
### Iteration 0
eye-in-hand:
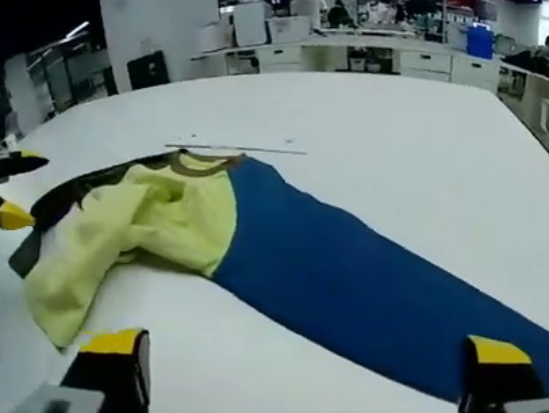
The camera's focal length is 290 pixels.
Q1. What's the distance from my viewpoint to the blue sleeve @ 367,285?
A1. 217mm, roughly.

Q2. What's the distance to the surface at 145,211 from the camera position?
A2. That's 296mm.

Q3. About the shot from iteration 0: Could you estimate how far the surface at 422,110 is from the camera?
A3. Around 537mm.


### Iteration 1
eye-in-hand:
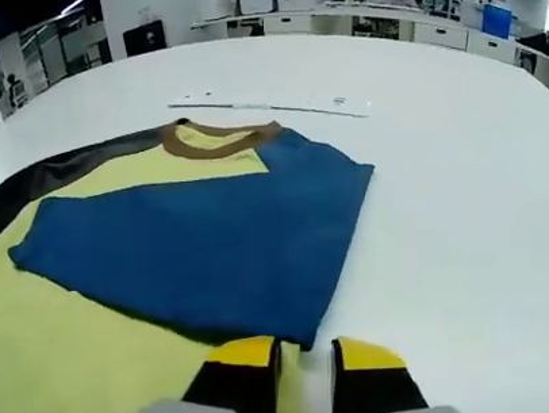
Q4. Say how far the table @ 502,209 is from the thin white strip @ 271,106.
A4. It comes to 282mm.

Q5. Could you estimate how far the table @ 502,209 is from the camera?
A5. About 169mm.


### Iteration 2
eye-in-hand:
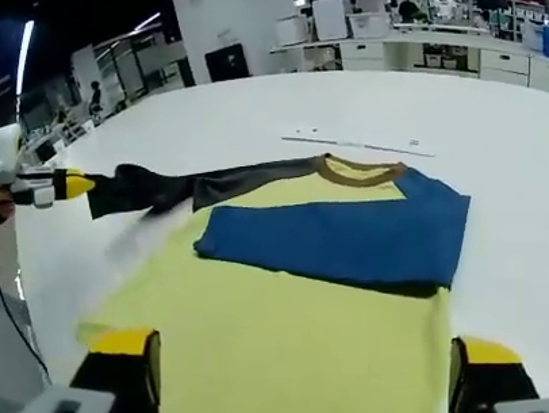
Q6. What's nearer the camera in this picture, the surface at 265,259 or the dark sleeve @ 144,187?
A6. Going with the surface at 265,259.

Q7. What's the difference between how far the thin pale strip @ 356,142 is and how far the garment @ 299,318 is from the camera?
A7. Approximately 242mm.


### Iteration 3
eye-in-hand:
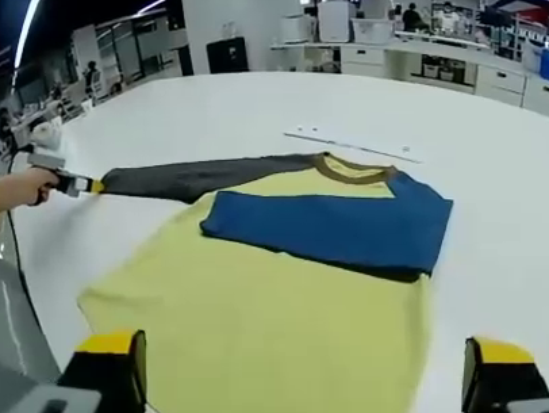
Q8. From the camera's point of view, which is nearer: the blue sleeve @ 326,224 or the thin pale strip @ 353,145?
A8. the blue sleeve

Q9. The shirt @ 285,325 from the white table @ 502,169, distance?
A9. Around 461mm.


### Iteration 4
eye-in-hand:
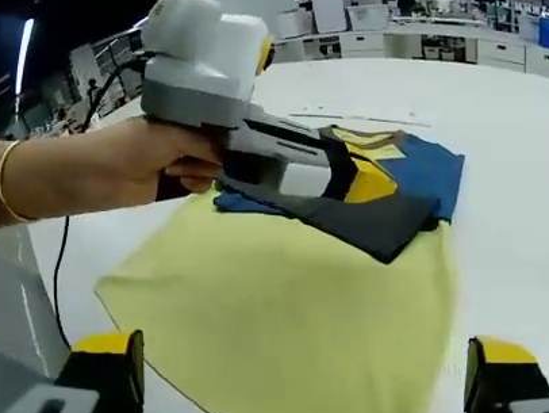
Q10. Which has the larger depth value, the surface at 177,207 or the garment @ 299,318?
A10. The surface at 177,207 is further.

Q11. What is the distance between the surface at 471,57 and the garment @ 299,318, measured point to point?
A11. Roughly 4931mm in a straight line.

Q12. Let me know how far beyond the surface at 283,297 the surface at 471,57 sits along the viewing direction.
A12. By about 3003mm.

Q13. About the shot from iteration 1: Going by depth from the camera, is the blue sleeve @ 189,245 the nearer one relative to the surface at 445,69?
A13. yes

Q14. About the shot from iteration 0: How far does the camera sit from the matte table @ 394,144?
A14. Looks like 416mm.

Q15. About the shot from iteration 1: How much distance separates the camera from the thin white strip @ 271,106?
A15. Roughly 343mm from the viewpoint.

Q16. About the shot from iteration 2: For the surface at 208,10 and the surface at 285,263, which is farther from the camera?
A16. That would be the surface at 208,10.

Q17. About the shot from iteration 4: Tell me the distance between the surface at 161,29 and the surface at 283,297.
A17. Estimated: 218mm.

